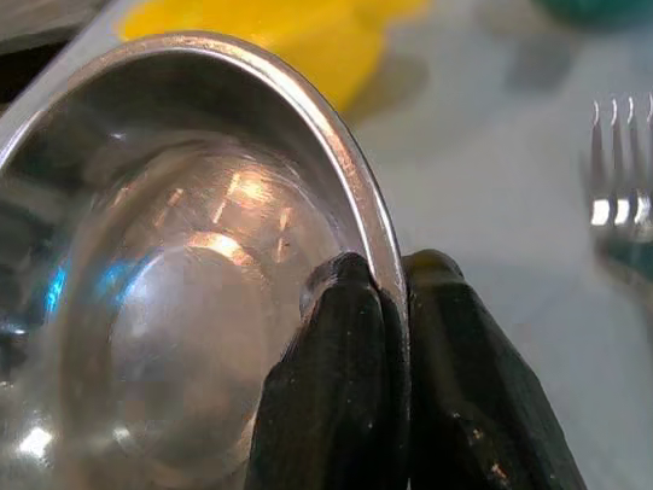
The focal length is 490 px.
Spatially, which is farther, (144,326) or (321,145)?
(144,326)

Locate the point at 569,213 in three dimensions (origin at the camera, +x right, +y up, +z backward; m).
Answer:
(0.075, 0.010, -0.150)

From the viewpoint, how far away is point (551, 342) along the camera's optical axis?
0.428ft

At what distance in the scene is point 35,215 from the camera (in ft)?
0.530

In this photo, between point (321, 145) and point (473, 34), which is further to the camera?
point (473, 34)

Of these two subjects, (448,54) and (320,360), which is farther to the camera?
(448,54)

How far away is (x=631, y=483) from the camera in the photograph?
0.352ft

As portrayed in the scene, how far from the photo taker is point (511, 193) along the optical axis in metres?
0.162

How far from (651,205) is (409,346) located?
11.2 centimetres

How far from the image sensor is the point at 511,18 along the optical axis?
0.709 feet

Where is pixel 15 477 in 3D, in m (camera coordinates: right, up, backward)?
(-0.095, -0.071, -0.153)

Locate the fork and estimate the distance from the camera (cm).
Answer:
(647, 246), 13.4 cm

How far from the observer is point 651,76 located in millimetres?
171

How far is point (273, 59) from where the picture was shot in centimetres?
10.2

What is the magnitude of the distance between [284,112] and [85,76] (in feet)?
0.200

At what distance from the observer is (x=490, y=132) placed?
0.182 meters

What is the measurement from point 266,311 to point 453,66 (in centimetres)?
14.3
